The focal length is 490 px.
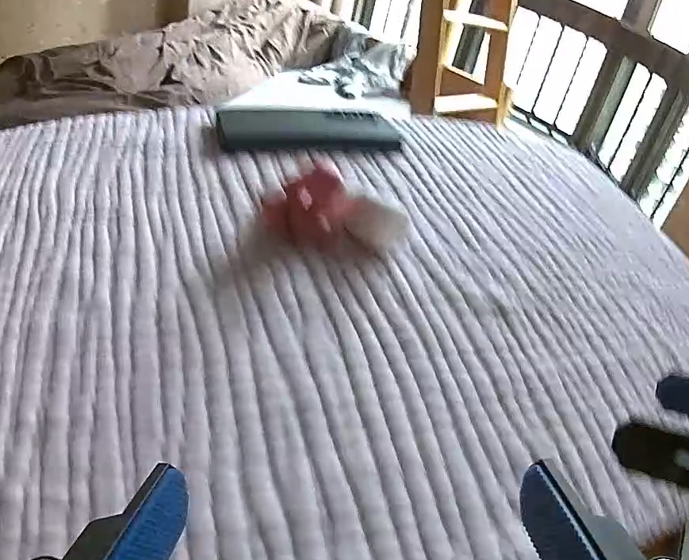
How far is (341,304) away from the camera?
10.01 inches

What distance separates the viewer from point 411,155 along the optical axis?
1.368 ft

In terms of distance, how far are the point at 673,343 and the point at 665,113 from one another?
5.281 ft

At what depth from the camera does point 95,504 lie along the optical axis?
151 millimetres

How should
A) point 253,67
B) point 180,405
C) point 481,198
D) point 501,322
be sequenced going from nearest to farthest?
point 180,405, point 501,322, point 481,198, point 253,67

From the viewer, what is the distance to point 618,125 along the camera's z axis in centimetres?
173.2

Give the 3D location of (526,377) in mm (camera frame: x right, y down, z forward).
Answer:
(95, 49, 238)

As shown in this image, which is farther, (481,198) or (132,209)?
(481,198)

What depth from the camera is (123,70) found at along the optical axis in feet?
4.844

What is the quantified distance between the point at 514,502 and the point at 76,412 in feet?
0.622

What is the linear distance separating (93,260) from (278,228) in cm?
11.0

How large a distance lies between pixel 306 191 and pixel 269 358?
10.6cm

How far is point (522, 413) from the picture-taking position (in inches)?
8.64

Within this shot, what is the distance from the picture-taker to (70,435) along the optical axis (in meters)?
0.170

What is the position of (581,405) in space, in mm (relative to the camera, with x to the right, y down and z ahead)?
(125, 63, 229)

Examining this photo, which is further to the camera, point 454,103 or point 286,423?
point 454,103

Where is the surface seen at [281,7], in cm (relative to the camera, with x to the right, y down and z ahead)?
(-28.1, -125.4, 197.5)

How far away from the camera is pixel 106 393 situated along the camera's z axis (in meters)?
0.189

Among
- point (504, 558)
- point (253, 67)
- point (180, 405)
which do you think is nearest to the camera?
point (504, 558)

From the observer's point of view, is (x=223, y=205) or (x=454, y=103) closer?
(x=223, y=205)

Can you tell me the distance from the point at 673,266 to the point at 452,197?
221 mm

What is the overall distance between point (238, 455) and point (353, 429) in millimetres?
49

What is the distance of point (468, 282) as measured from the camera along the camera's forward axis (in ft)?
0.948
